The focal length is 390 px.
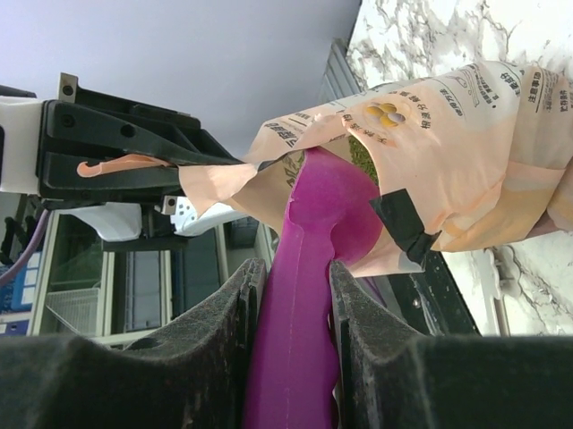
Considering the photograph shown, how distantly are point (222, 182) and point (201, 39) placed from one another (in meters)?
0.50

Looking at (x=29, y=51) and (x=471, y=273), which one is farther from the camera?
(x=29, y=51)

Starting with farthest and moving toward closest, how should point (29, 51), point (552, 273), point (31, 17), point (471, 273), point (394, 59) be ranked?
point (29, 51) → point (31, 17) → point (394, 59) → point (471, 273) → point (552, 273)

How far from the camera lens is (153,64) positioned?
661 mm

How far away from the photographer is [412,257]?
175 mm

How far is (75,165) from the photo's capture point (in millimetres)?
244

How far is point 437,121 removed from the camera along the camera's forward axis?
19.6 centimetres

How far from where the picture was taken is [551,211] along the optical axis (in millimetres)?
247

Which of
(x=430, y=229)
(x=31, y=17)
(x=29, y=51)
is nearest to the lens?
(x=430, y=229)

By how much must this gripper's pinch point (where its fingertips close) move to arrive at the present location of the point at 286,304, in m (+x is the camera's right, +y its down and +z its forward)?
(-0.004, 0.006, -0.039)

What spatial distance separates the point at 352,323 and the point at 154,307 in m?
2.19

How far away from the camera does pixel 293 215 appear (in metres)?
0.16

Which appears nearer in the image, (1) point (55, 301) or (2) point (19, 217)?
(1) point (55, 301)

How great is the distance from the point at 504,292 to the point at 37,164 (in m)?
0.38

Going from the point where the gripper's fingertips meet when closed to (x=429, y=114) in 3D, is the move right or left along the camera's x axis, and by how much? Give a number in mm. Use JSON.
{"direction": "right", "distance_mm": 70}

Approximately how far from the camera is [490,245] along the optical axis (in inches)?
10.99

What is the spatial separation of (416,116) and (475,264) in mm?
238

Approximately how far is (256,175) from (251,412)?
0.533ft

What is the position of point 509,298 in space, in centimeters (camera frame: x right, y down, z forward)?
(20.3, 7.7, 33.7)

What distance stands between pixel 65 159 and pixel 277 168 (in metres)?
0.13

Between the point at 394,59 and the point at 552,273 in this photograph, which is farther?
the point at 394,59

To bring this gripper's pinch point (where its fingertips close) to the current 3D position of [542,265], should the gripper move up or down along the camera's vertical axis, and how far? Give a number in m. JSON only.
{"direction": "down", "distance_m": 0.022}

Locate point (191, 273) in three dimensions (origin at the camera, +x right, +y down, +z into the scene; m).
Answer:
(-0.530, 0.334, 2.213)

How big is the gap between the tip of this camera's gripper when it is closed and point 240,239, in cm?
249.2

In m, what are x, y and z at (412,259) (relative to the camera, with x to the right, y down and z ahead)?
(0.058, 0.021, 0.175)

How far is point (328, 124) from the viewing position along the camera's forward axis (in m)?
0.20

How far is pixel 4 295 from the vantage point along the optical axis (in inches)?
85.50
